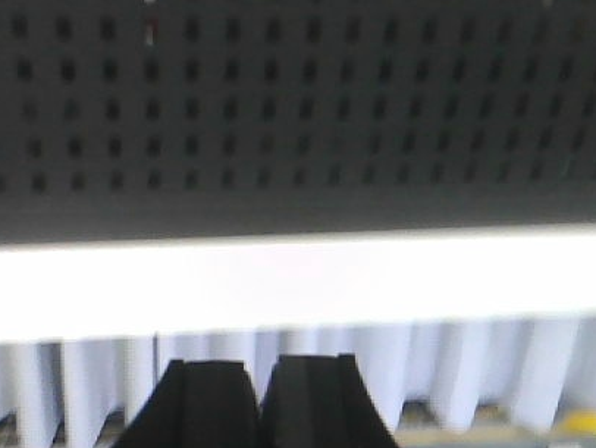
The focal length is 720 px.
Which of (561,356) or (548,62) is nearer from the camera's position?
(548,62)

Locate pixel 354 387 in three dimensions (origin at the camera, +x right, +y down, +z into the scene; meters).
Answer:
(0.008, 0.024, 0.105)

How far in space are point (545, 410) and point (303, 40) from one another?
1.28 m

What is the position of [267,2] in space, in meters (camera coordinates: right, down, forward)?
(-0.012, -0.085, 0.278)

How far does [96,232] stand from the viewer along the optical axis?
1.037ft

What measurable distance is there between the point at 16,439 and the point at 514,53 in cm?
119.7

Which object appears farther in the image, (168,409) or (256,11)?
(256,11)

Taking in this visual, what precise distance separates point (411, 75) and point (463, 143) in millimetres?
43

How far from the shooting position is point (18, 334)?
29.7 cm

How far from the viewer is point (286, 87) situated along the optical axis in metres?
0.30

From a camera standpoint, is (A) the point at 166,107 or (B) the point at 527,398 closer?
(A) the point at 166,107

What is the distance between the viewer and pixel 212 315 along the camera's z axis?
1.028 feet

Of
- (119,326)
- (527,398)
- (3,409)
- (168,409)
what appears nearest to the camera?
(168,409)

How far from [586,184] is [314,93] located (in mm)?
143

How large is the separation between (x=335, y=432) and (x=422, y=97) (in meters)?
0.24

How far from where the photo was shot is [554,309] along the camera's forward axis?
1.149 feet

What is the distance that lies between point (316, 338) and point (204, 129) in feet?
3.21

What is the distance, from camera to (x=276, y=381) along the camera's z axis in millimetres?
105

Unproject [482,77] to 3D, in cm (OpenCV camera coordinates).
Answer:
(7.7, -6.2, 31.1)

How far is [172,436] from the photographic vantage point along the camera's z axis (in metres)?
0.09

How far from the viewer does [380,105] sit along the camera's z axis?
1.015ft

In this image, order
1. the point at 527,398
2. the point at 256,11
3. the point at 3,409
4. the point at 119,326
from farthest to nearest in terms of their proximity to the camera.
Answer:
the point at 527,398
the point at 3,409
the point at 119,326
the point at 256,11

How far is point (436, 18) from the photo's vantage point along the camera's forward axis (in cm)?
29.4
